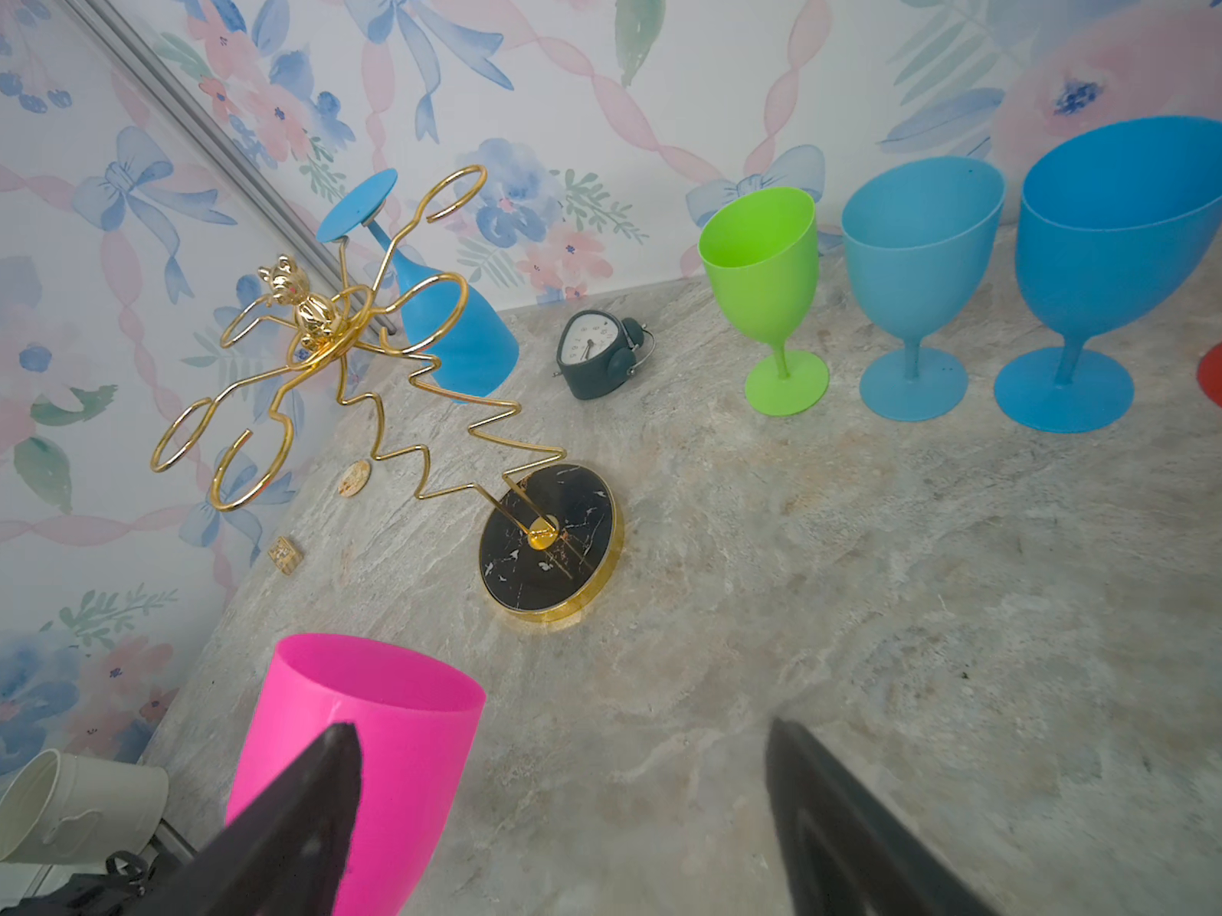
Prompt: To slide the white cup to the horizontal centre of the photo, which way should it move, left or right?
(a) left (b) right
Response: b

Prompt: If the white cup must leave the photo by the nearest side, which way does it travel, left or right?
(a) right (b) left
Response: b

Prompt: If the photo is trimmed a little at a time from the bottom, which of the dark alarm clock or the white cup gets cut off first?
(a) the dark alarm clock (b) the white cup
Response: b

